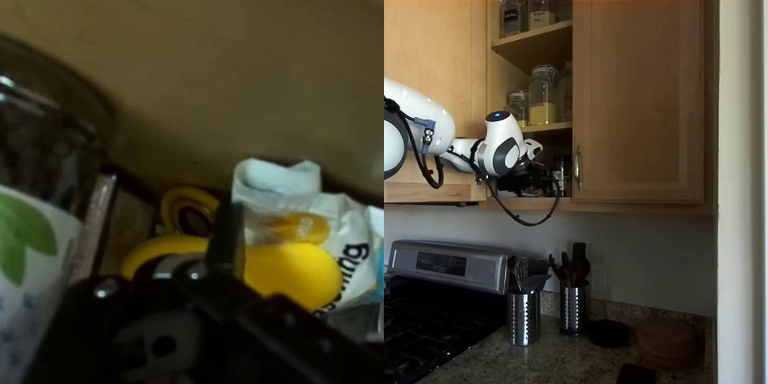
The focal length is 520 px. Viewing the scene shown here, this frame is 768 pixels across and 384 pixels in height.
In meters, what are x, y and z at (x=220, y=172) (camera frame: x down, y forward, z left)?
(-0.006, 0.162, -0.009)

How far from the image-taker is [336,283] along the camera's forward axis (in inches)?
6.49

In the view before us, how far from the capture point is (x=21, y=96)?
10.8cm

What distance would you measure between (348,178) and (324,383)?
0.08 m

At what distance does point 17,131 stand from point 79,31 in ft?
0.08

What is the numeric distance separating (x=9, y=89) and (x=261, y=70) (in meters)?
0.05

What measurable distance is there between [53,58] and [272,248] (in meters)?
0.09

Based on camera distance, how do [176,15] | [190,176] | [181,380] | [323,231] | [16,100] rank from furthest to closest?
[181,380]
[190,176]
[323,231]
[16,100]
[176,15]

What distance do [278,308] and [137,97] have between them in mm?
58

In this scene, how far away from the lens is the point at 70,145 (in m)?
0.12

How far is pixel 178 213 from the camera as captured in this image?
192 millimetres

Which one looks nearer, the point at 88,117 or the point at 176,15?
the point at 176,15

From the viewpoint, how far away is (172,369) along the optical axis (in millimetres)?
120

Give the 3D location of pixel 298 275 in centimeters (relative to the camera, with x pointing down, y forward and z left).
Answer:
(2.7, 16.2, -3.4)

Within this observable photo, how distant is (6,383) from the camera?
0.11m

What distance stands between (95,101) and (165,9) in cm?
4.5

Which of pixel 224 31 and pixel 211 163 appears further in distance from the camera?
pixel 211 163

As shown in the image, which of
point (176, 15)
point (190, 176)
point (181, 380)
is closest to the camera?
point (176, 15)

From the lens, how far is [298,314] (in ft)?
0.30

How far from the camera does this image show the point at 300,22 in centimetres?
7.8

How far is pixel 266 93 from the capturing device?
0.343ft

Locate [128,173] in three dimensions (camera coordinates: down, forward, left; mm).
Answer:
(-6, 183, 21)

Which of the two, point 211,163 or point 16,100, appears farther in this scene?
point 211,163
